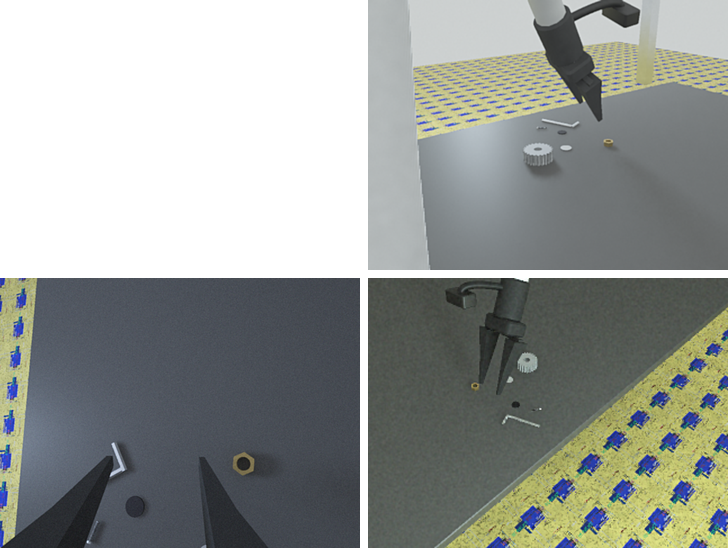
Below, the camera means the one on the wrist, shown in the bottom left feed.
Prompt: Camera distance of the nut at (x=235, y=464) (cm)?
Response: 20.4

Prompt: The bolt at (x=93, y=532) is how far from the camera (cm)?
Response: 23.3

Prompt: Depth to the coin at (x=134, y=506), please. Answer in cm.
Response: 22.8

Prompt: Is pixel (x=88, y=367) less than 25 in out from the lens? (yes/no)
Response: Yes.

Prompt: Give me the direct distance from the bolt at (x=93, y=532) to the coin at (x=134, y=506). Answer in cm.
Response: 4.6

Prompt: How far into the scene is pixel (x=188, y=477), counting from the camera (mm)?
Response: 221

